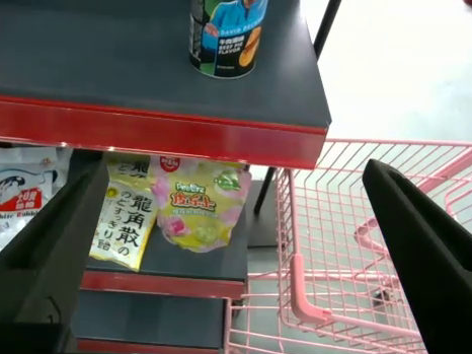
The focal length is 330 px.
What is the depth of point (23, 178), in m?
0.657
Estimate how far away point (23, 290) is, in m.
0.070
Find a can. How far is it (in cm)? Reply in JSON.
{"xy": [226, 20], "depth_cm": 26.1}
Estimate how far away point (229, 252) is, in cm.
66.1
